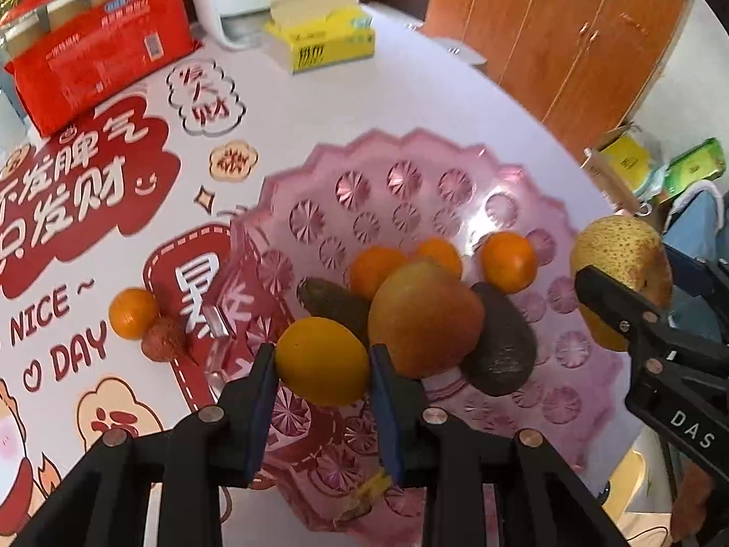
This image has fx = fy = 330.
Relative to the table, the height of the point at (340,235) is 2.8 cm.
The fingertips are 9.0 cm off the table.
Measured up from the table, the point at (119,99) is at 0.0 cm.
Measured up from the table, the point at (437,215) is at 2.6 cm.
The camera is 22.3 cm above the table.
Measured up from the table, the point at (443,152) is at 6.1 cm.
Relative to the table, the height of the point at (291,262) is 3.8 cm.
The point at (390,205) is 3.1 cm above the table.
